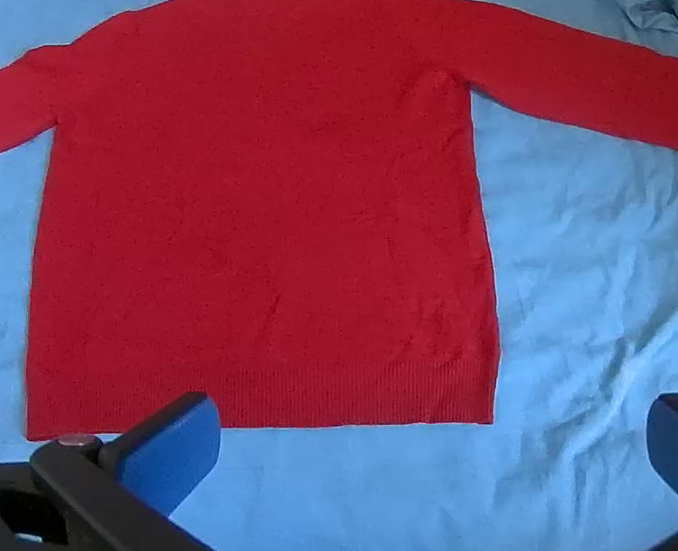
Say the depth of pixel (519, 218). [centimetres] 64.1
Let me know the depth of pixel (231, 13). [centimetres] 79.3
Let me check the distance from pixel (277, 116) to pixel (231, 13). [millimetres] 189
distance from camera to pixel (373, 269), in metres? 0.626
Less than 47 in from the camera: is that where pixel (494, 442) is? yes
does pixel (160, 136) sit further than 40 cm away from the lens yes
